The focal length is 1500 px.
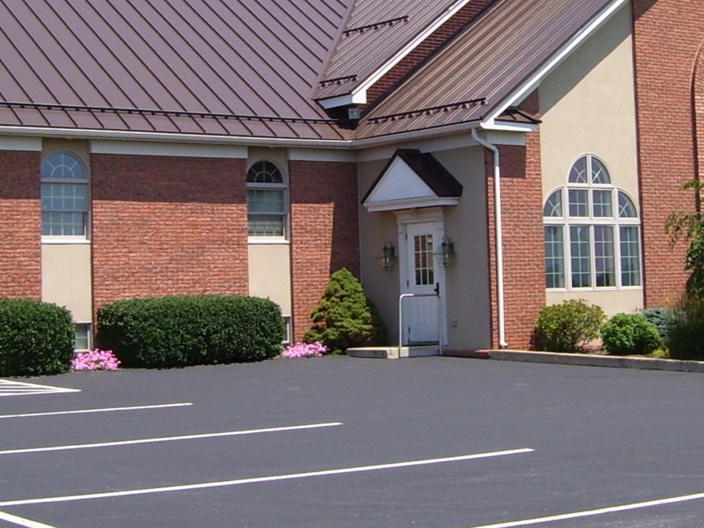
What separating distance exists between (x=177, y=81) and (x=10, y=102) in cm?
378

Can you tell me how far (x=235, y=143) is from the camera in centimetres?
2700

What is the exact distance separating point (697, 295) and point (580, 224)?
352 centimetres

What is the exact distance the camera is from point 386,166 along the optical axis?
2797cm

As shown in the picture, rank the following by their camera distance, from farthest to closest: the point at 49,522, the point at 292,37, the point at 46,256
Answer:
1. the point at 292,37
2. the point at 46,256
3. the point at 49,522

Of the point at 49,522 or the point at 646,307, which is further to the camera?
the point at 646,307

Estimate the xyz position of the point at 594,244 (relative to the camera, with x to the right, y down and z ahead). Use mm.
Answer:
(4452, -362, 27460)

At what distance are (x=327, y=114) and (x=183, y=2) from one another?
4.68 m

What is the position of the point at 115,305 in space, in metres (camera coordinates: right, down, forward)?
(-4.00, 0.69, 25.50)

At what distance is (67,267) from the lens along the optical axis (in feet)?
83.8

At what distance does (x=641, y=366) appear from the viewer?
2366 centimetres

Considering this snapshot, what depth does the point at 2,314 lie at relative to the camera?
23547 mm

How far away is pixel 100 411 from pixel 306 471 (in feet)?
19.8

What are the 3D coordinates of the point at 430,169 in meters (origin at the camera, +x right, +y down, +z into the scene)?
(1.39, -1.70, 26.72)

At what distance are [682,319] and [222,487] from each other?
47.4 feet

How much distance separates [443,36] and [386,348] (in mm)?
6426

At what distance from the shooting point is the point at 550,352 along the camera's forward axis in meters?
25.8

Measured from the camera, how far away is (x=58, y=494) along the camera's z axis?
1208cm

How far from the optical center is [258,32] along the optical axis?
3078 centimetres

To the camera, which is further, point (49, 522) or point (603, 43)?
point (603, 43)

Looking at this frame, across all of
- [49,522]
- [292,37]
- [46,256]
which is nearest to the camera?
[49,522]

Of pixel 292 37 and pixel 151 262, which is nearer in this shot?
pixel 151 262

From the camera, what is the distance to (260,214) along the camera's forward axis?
27.9m
